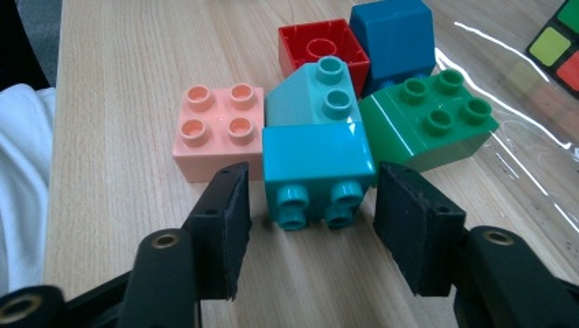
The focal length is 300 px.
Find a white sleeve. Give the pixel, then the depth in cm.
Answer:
(21, 185), 16.2 cm

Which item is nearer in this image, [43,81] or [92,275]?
[92,275]

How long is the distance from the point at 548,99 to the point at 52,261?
21.9 cm

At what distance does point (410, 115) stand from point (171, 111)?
10.3cm

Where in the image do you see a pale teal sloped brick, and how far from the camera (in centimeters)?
(310,96), 10.2 centimeters

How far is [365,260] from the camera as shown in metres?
0.103

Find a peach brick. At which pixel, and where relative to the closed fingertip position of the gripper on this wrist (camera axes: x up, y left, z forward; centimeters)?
(215, 129), offset (1.9, 3.6, -0.5)

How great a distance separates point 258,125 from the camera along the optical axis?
0.108 m

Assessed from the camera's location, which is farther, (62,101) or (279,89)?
(62,101)

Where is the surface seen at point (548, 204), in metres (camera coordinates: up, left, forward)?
(-0.015, -0.099, 0.113)

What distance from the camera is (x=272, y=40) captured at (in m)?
0.163

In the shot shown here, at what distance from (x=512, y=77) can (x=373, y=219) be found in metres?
0.111

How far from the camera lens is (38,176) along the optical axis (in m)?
0.166

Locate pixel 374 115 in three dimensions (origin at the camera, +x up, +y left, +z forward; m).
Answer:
(0.019, -0.033, 0.115)

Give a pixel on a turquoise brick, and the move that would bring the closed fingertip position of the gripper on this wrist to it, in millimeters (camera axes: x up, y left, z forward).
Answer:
(317,164), offset (6, 1, -27)

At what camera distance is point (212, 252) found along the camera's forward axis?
6.7cm

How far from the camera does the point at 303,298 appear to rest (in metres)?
0.096

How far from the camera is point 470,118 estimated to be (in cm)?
10.6

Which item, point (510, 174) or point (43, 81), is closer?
point (510, 174)

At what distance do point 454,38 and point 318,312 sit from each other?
0.159 metres

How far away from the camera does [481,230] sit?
0.205 ft
